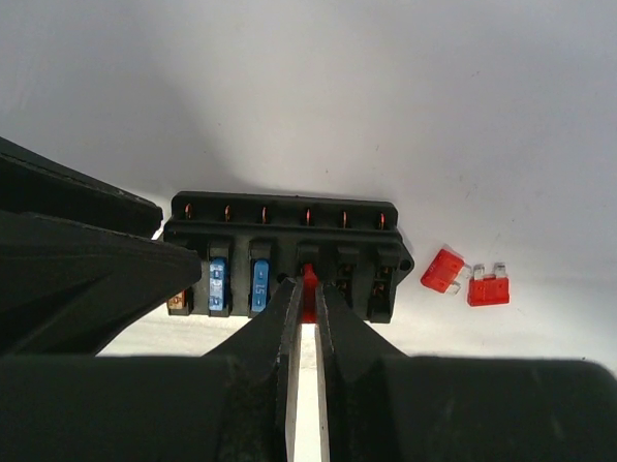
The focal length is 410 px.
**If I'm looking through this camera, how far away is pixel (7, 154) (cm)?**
10.8 cm

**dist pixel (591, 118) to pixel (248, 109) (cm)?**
14.2 cm

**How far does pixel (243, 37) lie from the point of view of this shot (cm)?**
15.5 cm

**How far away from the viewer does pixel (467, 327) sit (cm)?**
19.8 cm

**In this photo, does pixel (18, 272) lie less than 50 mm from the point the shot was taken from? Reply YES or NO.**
NO

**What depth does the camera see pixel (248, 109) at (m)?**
0.163 m

